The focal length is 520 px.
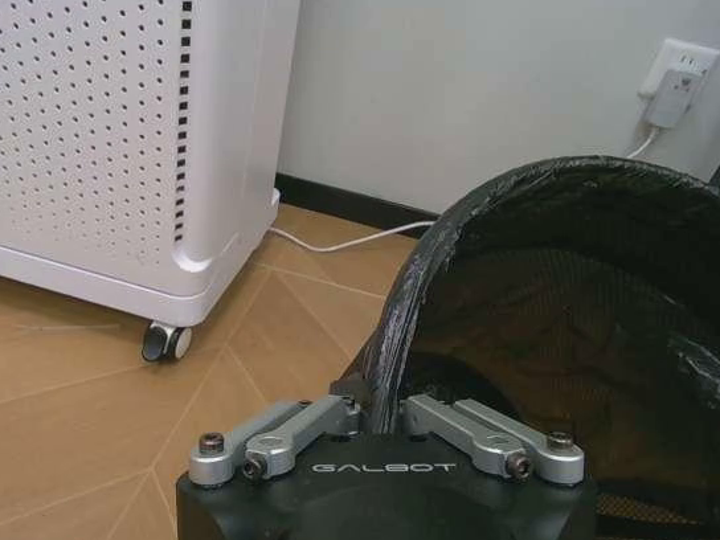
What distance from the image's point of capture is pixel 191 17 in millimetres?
431

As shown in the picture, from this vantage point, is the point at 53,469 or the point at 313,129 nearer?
the point at 53,469

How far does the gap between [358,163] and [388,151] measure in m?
0.06

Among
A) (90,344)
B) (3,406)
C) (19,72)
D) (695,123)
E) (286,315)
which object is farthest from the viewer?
(695,123)

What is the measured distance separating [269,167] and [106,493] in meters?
0.45

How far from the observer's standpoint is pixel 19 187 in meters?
0.53

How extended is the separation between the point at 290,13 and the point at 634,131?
1.977 feet

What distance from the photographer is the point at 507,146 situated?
922 millimetres

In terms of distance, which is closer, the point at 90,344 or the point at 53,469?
the point at 53,469

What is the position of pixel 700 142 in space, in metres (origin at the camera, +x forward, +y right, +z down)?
(0.872, 0.561, -0.210)

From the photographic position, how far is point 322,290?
0.83m

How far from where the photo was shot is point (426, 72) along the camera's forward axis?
88.4 centimetres

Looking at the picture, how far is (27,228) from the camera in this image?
0.56m

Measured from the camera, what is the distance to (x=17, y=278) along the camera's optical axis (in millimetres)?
599

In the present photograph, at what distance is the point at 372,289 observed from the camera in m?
0.86

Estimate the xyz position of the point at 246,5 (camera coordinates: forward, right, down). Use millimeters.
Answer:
(475, -104, -244)

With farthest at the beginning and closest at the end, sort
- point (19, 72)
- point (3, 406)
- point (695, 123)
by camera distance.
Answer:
point (695, 123), point (3, 406), point (19, 72)

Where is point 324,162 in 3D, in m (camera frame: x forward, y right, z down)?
(0.989, -0.067, -0.205)

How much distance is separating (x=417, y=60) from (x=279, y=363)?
553 millimetres

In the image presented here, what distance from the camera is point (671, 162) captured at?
35.06 inches

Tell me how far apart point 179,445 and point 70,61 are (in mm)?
383

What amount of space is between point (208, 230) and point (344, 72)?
1.574ft

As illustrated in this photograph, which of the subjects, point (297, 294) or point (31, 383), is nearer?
point (31, 383)
